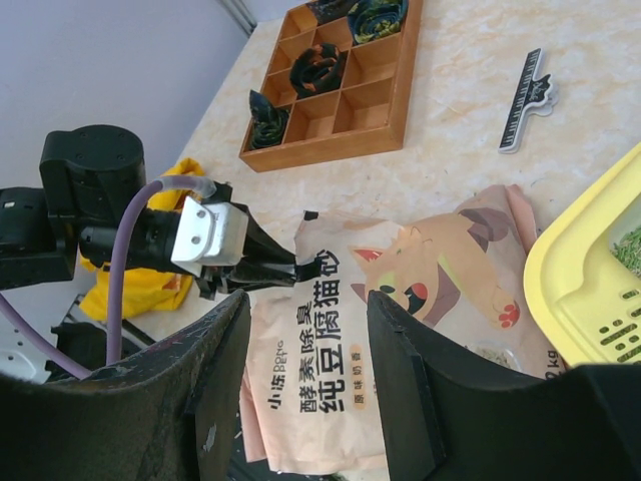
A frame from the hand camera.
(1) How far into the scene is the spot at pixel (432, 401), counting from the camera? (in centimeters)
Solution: ~7.0 cm
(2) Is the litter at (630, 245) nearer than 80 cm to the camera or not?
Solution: Yes
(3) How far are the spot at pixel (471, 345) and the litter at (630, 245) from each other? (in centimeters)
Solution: ~17.1 cm
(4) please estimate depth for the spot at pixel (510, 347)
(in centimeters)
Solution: ~31.5 cm
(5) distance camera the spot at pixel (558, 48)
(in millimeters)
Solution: ~473 mm
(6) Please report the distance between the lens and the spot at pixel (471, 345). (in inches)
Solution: ~12.9 in
